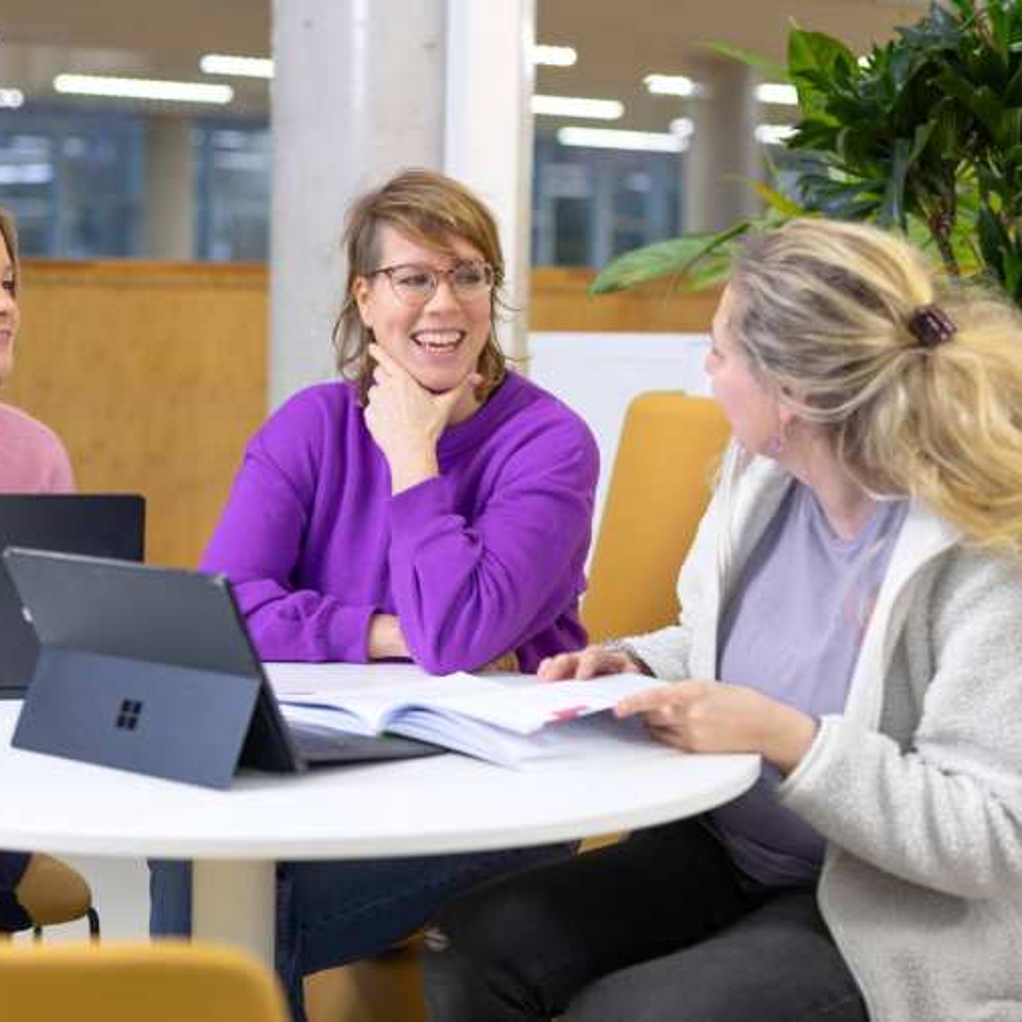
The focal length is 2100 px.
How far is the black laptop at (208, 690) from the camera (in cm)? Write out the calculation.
Endpoints: (25, 690), (441, 751)
Physical size ≈ 33.8 cm
Apparent size = √((441 - 25)² + (751 - 690)²) = 420 px
Depth = focal length · physical size / apparent size = 2100 · 33.8 / 420 = 169.0 cm
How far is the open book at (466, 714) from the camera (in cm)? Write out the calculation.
Endpoints: (293, 724), (635, 727)
Physical size ≈ 29.8 cm
Apparent size = √((635 - 293)² + (727 - 724)²) = 342 px
Depth = focal length · physical size / apparent size = 2100 · 29.8 / 342 = 183.0 cm
